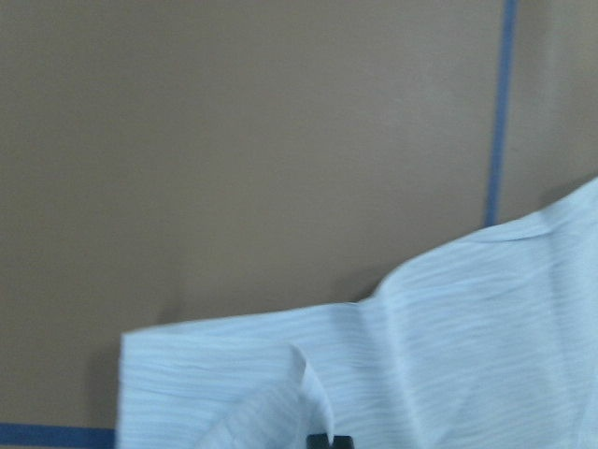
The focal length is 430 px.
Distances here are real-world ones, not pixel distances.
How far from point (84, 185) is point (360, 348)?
165 mm

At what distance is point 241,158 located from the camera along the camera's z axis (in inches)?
9.56

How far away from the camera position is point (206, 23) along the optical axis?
9.82 inches

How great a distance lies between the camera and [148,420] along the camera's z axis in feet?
0.655

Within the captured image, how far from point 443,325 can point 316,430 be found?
0.099 m

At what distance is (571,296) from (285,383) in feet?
0.650

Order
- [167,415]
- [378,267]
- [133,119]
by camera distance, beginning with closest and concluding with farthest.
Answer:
[167,415]
[133,119]
[378,267]

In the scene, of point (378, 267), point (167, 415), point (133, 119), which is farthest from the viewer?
point (378, 267)

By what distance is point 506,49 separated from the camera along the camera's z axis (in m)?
0.297

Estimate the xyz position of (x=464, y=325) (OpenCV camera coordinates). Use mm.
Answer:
(97, 57, 255)

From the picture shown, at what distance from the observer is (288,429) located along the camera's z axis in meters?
0.199

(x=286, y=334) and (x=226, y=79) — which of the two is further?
(x=226, y=79)

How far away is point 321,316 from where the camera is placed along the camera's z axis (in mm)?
227

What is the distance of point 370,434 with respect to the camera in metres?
0.224

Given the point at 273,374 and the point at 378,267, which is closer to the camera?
the point at 273,374

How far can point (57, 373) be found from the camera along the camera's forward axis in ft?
0.678

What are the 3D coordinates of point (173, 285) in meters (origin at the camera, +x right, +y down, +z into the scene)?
(-0.065, 0.030, 0.225)

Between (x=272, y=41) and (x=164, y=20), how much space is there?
2.42 inches

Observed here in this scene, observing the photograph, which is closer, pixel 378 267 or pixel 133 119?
pixel 133 119

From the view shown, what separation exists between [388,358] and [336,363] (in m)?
0.030

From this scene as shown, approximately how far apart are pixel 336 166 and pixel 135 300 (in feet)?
0.436

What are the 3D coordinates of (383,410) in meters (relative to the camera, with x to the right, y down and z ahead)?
(0.044, 0.096, 0.228)

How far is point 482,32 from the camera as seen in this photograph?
294 millimetres
